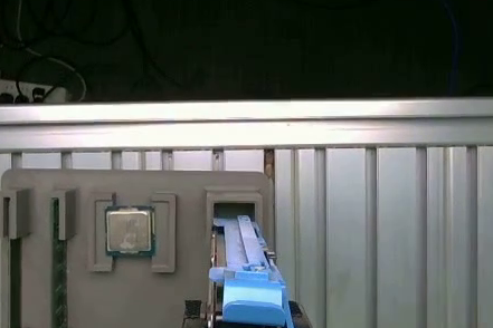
Would you mind estimating how wide the processor chip is (inches)?
1.4 inches

How far away does the processor chip sit from the point where this was shot (inches)?
12.9 inches

